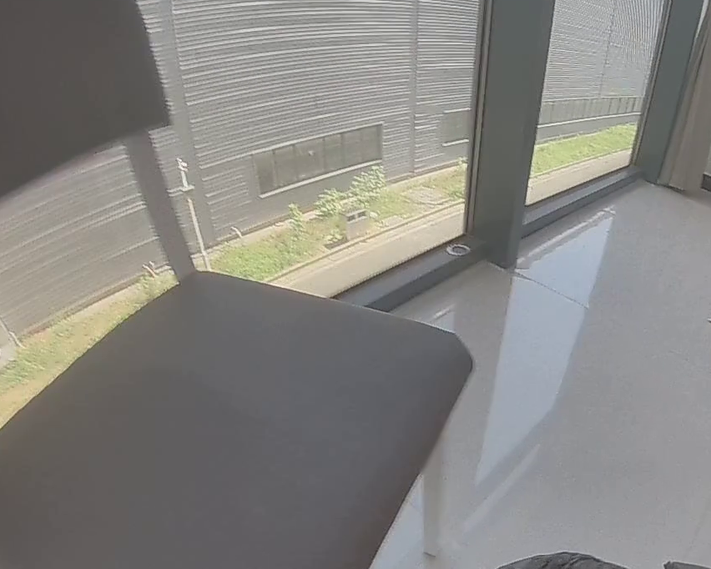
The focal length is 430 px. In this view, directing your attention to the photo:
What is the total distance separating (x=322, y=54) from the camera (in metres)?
0.84

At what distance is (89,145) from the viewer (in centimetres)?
39.9

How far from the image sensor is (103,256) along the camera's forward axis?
71.7cm

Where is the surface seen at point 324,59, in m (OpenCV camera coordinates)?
(-0.075, -0.451, 0.851)

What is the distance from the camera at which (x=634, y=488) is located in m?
0.64

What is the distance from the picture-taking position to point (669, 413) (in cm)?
77.8

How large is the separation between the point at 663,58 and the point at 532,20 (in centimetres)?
150.1

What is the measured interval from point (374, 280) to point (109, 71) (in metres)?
0.86

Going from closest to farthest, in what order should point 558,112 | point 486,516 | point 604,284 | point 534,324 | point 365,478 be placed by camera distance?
point 365,478
point 486,516
point 534,324
point 604,284
point 558,112

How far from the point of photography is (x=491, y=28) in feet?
3.42

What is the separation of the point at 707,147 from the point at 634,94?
510 mm

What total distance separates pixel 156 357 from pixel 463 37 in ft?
3.48

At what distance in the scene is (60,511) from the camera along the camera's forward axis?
10.34 inches

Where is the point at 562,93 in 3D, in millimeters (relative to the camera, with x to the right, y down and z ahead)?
(710, -724, 1417)

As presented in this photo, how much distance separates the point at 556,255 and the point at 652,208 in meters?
0.86

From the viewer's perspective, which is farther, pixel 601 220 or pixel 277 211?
pixel 601 220

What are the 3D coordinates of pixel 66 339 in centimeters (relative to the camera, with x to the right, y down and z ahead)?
(-51.6, 7.8, 71.4)

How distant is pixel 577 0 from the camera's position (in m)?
1.24

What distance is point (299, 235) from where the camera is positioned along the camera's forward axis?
98.9 cm

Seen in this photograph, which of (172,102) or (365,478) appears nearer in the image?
(365,478)

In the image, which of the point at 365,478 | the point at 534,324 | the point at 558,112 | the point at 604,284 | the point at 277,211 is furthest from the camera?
the point at 558,112

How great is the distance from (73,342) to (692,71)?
2.72 meters

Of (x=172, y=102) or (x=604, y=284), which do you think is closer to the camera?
(x=172, y=102)
